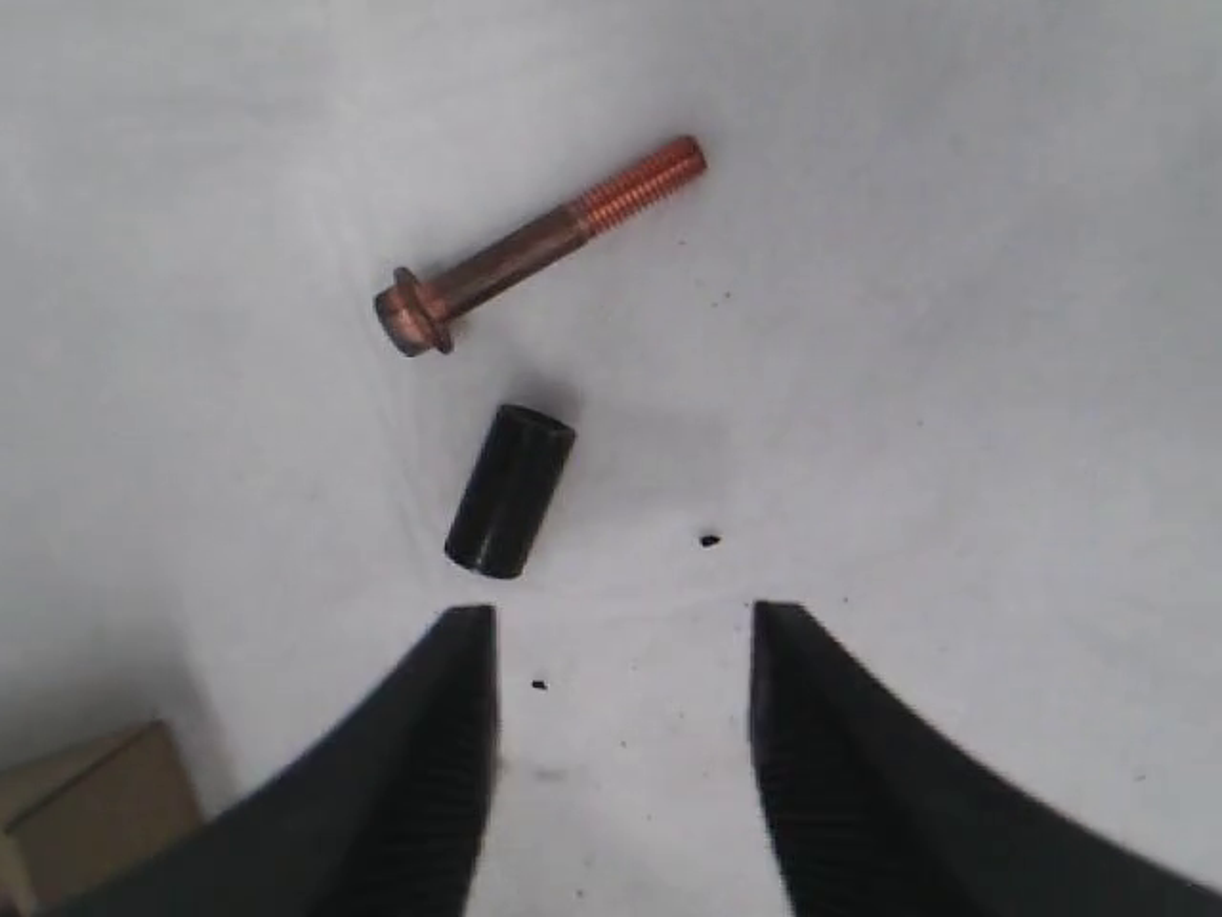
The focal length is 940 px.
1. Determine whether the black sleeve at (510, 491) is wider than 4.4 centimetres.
Nope
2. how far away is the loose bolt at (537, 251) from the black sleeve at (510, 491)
My estimate is 5.2 centimetres.
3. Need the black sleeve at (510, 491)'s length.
That's around 3.7 centimetres.
